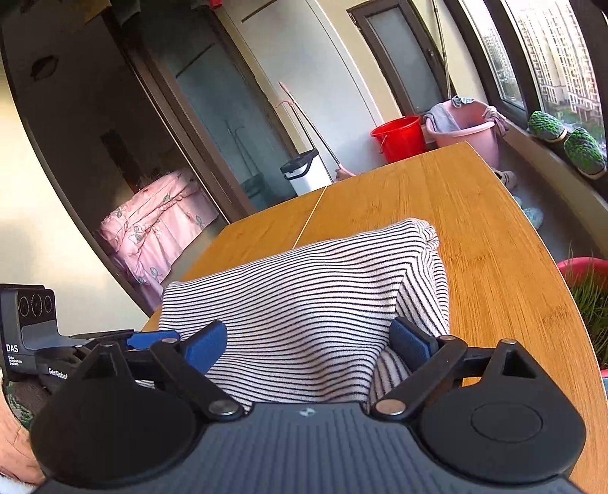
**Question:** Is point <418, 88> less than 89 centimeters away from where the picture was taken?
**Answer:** no

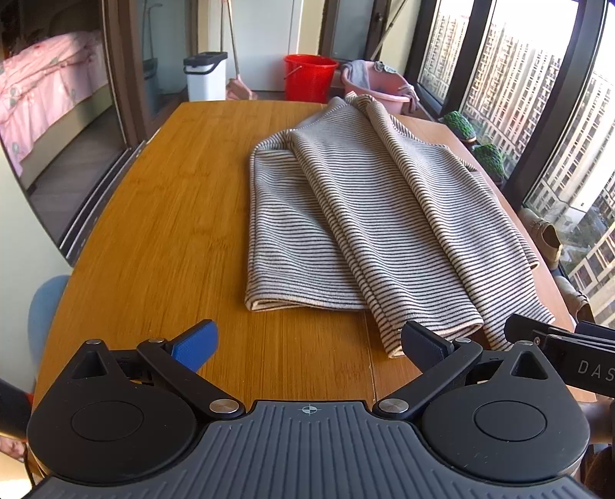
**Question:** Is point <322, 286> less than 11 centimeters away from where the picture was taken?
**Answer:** no

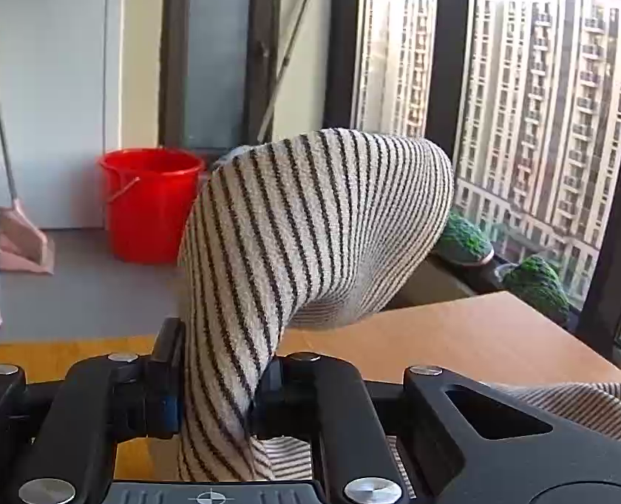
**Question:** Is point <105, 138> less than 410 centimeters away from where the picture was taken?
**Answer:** yes

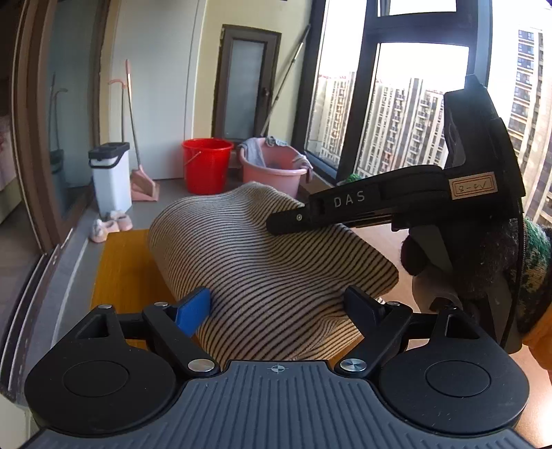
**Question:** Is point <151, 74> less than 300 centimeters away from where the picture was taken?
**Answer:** yes

